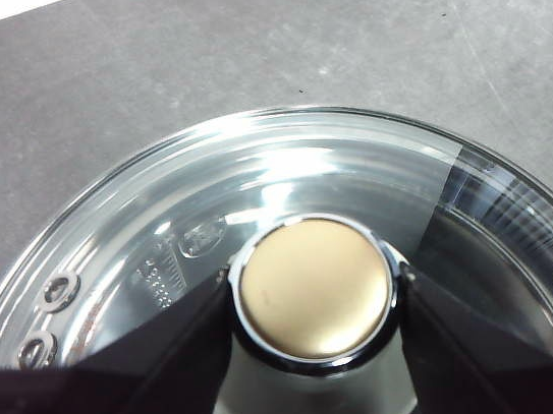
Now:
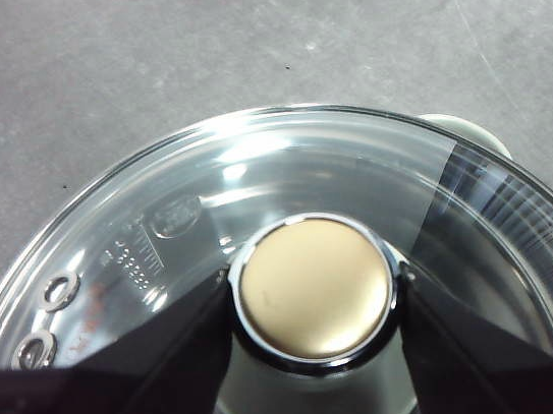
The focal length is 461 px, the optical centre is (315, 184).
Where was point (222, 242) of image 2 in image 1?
hidden
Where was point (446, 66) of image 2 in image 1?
[455, 93]
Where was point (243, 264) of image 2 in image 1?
moved
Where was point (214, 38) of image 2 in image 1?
[229, 60]
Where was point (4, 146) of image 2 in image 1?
[22, 162]
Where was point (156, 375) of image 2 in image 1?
on the gripper
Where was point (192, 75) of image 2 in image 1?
[208, 96]
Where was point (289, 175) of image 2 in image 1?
[319, 199]
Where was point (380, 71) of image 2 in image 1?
[391, 96]
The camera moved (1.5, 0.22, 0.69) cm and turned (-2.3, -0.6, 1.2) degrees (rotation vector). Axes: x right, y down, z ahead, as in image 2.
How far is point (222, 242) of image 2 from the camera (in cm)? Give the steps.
In image 1: hidden, so can't triangulate
Estimated depth ~ 19.7 cm
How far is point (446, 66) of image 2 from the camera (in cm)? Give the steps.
In image 1: (455, 93)
Lens distortion: small
Without the rotation = (455, 93) rotated by (2.3, 0.6, -1.2) degrees = (459, 70)
Shift in x = 459 - 446 = 13 px
Pixels from centre = 459 - 315 = 144 px
Depth = (focal length * move right - pixels from centre * move ahead) / shift = (461 * 1.5 - 144 * 0.69) / 13 = (691.5 - 99.36) / 13 = 592.14 / 13 = 45.5 cm
